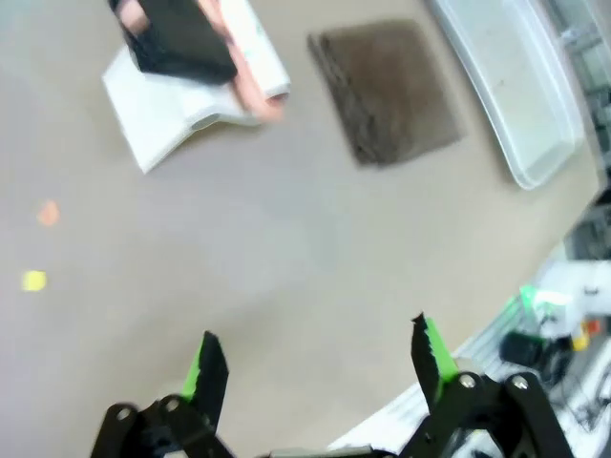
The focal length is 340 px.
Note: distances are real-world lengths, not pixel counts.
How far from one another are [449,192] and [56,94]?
457mm

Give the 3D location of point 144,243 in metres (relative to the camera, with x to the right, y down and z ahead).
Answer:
(-0.150, -0.003, 0.284)

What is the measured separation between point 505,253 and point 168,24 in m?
0.496

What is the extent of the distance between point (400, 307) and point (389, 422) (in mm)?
251

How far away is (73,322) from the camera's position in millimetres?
258

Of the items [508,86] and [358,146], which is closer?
[358,146]

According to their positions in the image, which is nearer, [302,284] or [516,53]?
[302,284]

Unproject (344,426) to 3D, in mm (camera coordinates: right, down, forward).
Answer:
(37, 210, 365)

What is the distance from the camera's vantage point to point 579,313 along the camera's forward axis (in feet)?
2.014

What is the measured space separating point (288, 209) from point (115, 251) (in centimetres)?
16.9

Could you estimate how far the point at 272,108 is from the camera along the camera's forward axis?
0.268 m

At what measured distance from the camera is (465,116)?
0.421 meters

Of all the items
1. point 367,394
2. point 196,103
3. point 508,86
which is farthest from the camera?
point 508,86

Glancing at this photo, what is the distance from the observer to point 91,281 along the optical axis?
265 millimetres

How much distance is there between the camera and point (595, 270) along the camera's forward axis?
589mm

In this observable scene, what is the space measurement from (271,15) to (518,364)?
2.612 feet

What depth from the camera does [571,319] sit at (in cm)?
63.0

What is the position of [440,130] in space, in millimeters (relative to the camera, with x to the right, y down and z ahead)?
(163, -148, 399)

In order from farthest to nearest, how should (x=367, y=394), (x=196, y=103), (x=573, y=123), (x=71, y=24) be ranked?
1. (x=573, y=123)
2. (x=367, y=394)
3. (x=71, y=24)
4. (x=196, y=103)

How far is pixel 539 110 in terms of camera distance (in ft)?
1.640

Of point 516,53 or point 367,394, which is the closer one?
point 367,394

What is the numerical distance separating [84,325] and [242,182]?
0.201 m

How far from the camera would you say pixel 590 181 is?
58.7 cm
